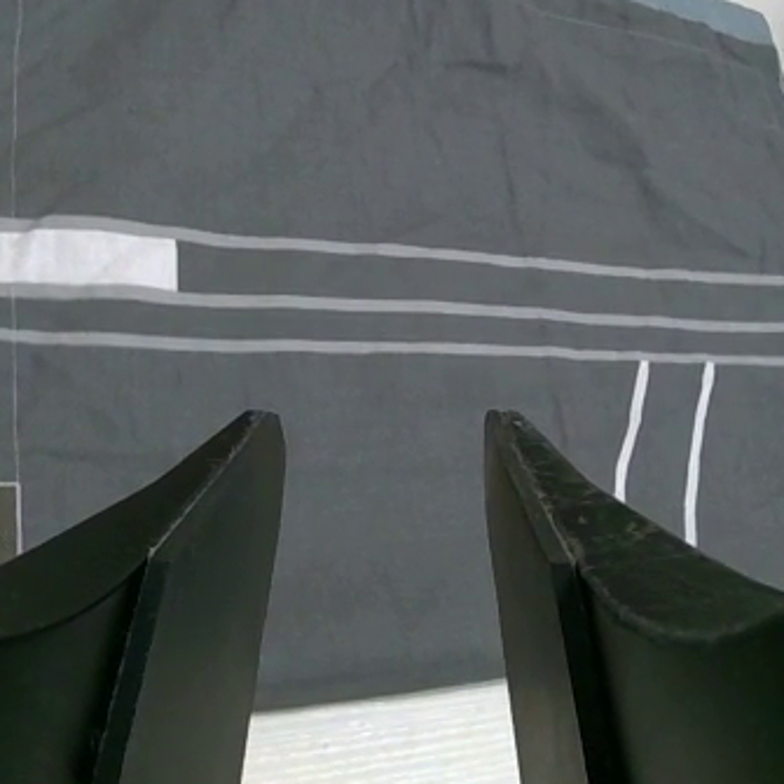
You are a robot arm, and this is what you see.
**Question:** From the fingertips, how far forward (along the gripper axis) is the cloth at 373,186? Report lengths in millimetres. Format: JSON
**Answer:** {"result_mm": 270}

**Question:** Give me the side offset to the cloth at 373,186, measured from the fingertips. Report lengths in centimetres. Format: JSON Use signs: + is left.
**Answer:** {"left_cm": 1.4}

